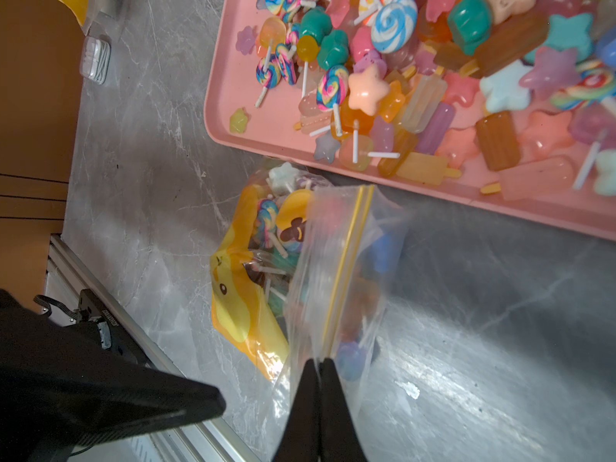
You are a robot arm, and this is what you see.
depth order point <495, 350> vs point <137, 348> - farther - point <137, 348>
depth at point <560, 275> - 0.117 meters
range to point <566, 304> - 0.116 meters
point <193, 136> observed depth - 0.282 meters
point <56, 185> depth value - 0.517 meters
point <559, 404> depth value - 0.117 meters
